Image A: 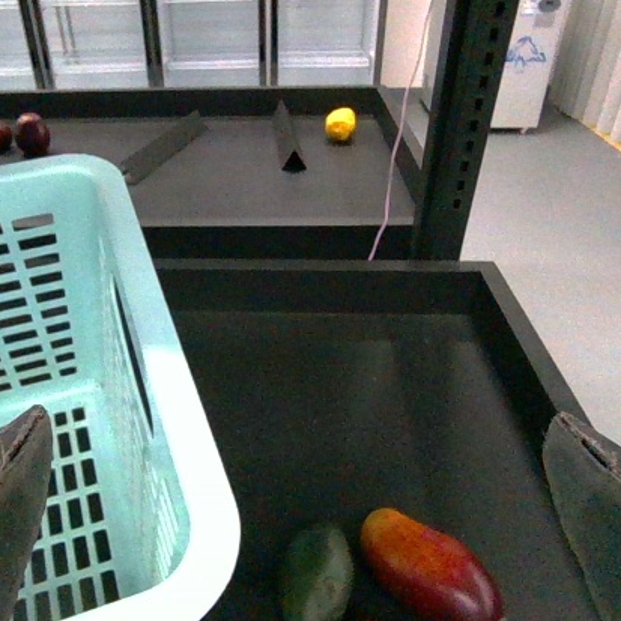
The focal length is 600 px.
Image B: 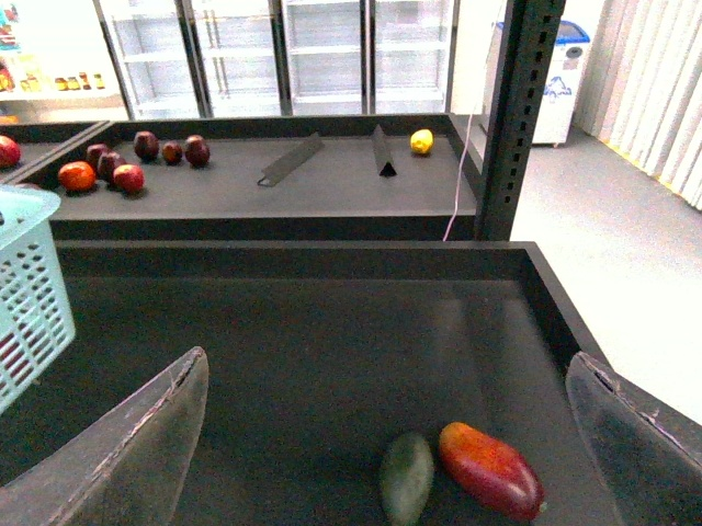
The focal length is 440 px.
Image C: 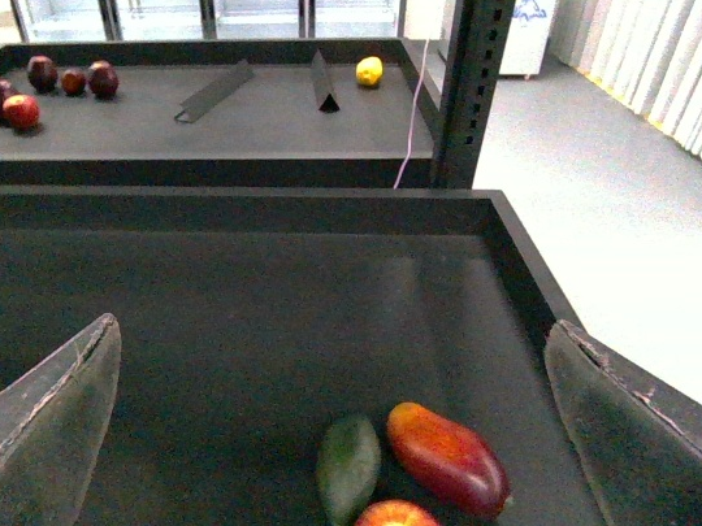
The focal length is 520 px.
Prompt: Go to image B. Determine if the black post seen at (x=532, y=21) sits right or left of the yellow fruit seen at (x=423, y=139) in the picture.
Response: right

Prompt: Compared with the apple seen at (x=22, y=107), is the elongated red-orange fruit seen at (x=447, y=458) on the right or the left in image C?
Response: right

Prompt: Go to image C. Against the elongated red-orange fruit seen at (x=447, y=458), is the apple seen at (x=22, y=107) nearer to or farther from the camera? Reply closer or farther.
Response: farther

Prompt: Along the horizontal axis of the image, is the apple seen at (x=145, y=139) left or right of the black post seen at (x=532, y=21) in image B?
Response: left

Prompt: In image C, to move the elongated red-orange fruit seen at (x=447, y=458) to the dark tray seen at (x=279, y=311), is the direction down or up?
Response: up

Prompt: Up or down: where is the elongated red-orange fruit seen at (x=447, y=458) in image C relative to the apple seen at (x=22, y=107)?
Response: down

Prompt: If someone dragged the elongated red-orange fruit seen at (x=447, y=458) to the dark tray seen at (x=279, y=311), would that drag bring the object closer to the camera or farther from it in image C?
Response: farther

